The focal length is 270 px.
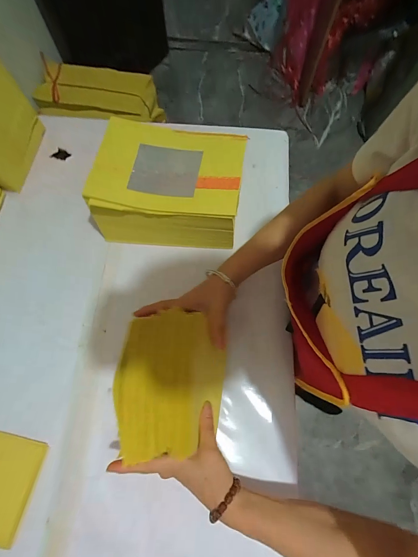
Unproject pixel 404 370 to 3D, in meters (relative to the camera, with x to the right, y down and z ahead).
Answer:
(0.129, 0.061, 0.177)

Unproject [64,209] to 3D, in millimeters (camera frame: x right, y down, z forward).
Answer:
(-301, -144, 575)

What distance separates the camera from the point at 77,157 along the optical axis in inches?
22.01

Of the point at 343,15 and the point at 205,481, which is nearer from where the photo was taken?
the point at 205,481

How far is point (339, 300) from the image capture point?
21.7 centimetres

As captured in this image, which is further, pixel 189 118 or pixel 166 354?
pixel 189 118

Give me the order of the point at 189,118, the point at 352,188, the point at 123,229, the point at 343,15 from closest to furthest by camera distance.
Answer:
the point at 352,188, the point at 123,229, the point at 343,15, the point at 189,118

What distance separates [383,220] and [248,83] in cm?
204.8

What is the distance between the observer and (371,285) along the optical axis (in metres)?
0.197

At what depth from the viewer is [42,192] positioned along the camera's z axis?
553 millimetres

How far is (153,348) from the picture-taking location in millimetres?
327

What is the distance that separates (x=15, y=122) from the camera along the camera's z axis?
54.2 cm

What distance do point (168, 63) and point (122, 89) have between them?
2.777ft

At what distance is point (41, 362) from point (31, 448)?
12.3 centimetres

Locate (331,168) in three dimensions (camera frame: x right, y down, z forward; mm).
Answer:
(779, -699, 1742)

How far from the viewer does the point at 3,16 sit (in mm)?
1167

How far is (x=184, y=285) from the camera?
477mm

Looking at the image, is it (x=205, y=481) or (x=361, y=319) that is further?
(x=205, y=481)

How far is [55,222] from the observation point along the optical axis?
1.858 feet

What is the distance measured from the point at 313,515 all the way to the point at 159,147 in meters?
0.530

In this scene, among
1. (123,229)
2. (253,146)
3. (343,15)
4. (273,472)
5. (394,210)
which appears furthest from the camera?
(343,15)

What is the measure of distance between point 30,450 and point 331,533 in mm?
390

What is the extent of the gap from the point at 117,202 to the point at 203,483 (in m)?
0.384
